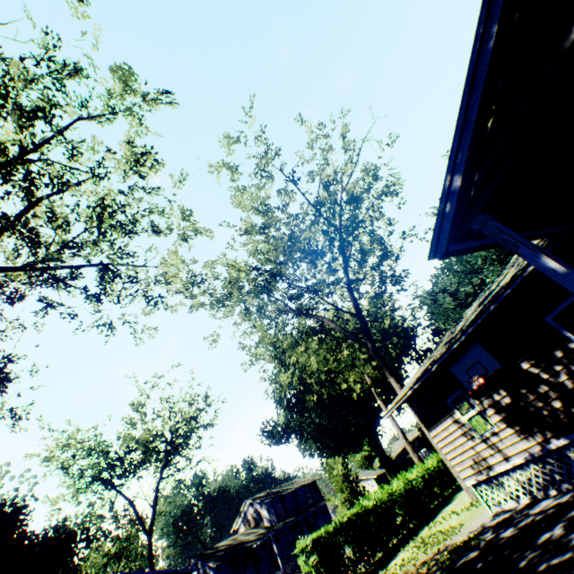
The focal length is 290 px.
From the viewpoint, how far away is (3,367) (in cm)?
1108

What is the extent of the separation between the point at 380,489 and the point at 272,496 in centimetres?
3319

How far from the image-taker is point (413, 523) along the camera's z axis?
17.0 m

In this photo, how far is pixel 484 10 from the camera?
341 centimetres

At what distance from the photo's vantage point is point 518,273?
23.9 feet

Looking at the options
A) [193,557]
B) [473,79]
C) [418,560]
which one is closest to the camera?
[473,79]

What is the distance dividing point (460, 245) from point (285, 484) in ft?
185

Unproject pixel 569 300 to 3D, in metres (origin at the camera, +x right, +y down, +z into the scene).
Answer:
(7.39, 0.34, 7.50)

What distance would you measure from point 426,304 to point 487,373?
49.6 metres

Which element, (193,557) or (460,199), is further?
(193,557)

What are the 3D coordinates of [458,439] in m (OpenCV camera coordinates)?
(6.70, 5.93, 11.20)

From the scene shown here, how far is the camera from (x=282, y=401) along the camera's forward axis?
45938 mm

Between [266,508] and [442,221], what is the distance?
51096mm

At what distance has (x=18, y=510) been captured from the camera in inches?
1353

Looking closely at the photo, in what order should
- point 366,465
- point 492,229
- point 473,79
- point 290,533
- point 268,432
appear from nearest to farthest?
point 473,79 < point 492,229 < point 290,533 < point 268,432 < point 366,465

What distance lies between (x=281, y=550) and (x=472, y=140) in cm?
5061

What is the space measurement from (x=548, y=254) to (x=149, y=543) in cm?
5220

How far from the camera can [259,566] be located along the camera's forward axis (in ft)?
117

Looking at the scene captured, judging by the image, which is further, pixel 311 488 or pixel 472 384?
pixel 311 488

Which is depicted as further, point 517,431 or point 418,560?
point 418,560

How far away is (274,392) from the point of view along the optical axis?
148 feet

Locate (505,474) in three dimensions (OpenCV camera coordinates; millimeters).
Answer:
(7532, 6480, 9898)

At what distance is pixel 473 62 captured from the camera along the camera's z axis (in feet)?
11.9
